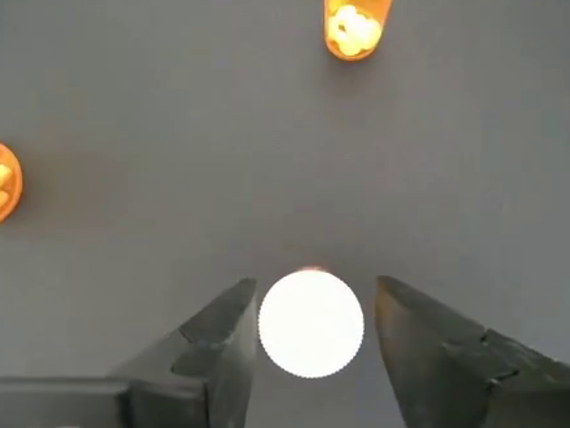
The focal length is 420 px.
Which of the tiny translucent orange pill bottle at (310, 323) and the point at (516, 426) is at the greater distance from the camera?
The tiny translucent orange pill bottle at (310, 323)

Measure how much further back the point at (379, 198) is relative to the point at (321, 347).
5.7 cm

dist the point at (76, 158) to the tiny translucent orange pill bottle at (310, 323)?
13.1 cm

